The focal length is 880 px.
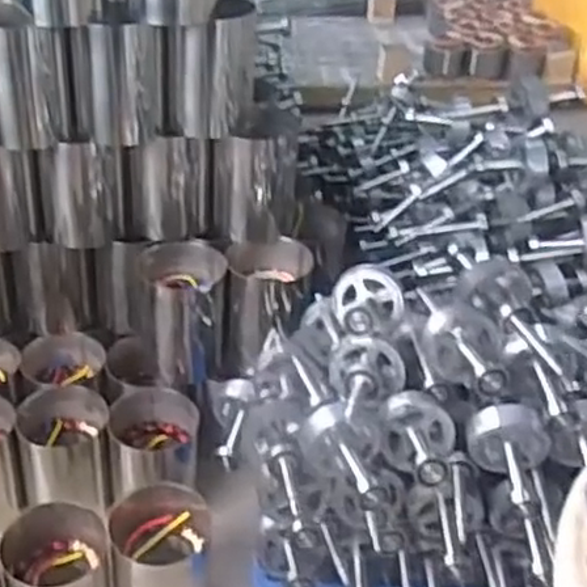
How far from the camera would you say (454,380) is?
36.80 inches

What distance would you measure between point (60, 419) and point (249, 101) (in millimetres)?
501

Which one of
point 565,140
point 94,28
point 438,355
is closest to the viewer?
point 438,355

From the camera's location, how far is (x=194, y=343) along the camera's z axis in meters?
1.202

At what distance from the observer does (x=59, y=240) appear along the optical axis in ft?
3.952

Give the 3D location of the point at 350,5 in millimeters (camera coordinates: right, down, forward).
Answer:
(184, -935, 2836)

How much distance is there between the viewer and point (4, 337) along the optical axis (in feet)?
4.232

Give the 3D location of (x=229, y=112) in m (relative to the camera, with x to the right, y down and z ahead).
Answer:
(-0.085, -0.241, 1.155)

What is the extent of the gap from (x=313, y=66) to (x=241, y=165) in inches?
48.98

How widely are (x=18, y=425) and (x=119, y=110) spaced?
43.7 centimetres

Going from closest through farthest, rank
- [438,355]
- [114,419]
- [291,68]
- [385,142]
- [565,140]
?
[438,355] < [114,419] < [565,140] < [385,142] < [291,68]

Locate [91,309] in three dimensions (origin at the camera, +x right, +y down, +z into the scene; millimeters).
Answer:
(-302, 24, 1293)

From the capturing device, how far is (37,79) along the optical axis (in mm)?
1062

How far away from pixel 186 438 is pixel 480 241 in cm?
48.4

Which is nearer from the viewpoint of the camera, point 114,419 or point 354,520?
point 354,520

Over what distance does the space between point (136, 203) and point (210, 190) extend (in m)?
0.104

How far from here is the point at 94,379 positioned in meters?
1.247

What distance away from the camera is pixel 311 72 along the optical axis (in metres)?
2.311

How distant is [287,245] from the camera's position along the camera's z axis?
1244 millimetres

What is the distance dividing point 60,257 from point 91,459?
291 millimetres

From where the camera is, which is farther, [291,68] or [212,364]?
[291,68]

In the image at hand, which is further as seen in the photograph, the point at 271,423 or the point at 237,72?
the point at 237,72

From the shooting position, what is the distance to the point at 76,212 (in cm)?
118.7
